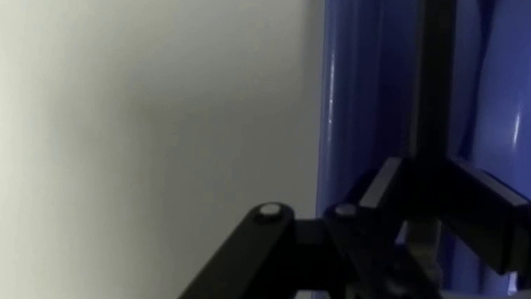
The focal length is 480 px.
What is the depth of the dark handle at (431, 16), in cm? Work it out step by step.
Real size ≈ 1.1 cm
Endpoints: (418, 16), (455, 18)
Size in the image = √((455 − 418)² + (18 − 16)²) = 37 px
Depth = focal length × real size / size in the image = 480 × 1.1 / 37 = 14.3 cm
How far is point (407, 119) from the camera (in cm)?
21.5
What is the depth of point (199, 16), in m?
0.216
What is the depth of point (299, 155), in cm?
23.3
